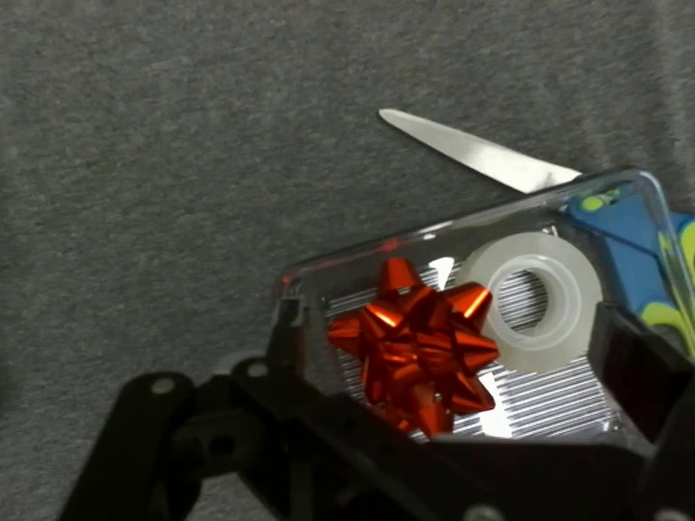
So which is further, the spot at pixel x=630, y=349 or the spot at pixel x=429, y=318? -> The spot at pixel x=429, y=318.
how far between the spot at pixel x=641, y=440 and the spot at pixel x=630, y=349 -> 100 millimetres.
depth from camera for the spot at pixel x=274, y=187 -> 221 millimetres.
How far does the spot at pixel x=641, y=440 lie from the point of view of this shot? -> 213 millimetres.
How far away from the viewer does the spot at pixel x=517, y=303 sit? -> 210 millimetres.
